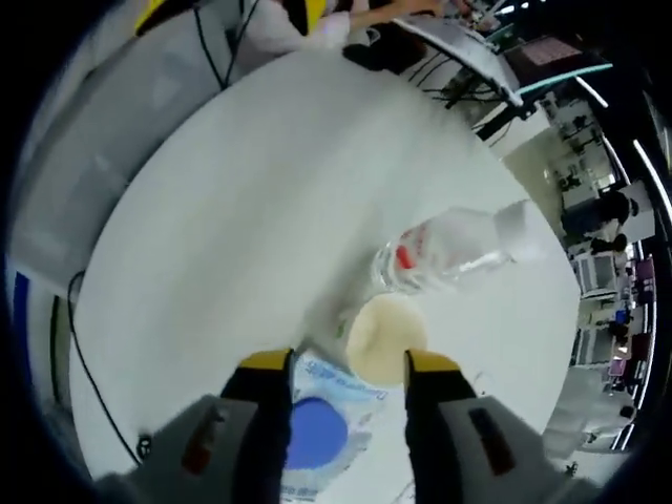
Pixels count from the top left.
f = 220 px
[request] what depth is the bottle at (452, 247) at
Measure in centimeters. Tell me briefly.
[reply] The range from the camera to the bottle at (452, 247) is 12.2 cm.
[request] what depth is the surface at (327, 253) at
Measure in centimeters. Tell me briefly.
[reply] The range from the camera to the surface at (327, 253) is 23.0 cm.
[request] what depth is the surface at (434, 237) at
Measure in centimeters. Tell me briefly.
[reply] The range from the camera to the surface at (434, 237) is 13.7 cm.
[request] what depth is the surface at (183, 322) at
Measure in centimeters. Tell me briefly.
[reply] The range from the camera to the surface at (183, 322) is 17.3 cm.
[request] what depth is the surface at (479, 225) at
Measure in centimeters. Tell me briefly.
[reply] The range from the camera to the surface at (479, 225) is 11.1 cm.
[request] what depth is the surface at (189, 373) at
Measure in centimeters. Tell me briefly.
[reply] The range from the camera to the surface at (189, 373) is 16.2 cm.
